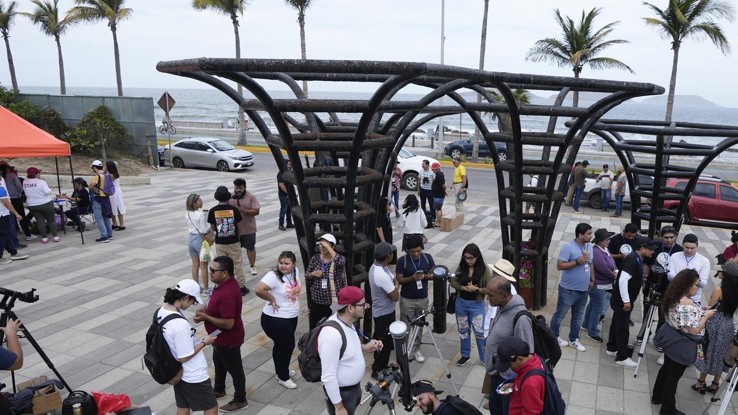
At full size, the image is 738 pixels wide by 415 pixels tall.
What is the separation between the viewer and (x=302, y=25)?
32548mm

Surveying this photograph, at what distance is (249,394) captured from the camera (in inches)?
254

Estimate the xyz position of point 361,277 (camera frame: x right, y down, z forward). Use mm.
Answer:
(-74, 967, 7308)

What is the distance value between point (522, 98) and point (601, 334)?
19403 millimetres

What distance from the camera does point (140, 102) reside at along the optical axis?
24.9 metres

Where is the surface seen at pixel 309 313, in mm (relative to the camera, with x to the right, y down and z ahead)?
(-730, 1378, 6940)

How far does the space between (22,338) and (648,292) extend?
29.6 feet

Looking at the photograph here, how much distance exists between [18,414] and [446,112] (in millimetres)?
7194

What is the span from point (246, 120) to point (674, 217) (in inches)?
1506

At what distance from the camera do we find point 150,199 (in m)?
19.0

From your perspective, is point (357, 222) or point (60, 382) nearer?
point (60, 382)

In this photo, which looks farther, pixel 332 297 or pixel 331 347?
pixel 332 297

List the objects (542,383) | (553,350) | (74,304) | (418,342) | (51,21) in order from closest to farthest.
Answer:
(542,383) < (553,350) < (418,342) < (74,304) < (51,21)

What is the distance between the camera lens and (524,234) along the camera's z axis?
1446 centimetres

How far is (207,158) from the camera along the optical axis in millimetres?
26814

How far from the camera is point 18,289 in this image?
10.5 m

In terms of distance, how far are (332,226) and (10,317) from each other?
3787mm

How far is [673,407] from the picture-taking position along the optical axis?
18.1 feet

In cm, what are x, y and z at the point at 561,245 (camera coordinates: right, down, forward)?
(501, 97, 1323)

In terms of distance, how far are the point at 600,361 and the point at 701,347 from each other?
1.55 metres

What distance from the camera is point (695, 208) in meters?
15.2

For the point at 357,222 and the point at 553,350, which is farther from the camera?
the point at 357,222

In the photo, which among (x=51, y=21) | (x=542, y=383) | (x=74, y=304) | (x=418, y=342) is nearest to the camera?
(x=542, y=383)
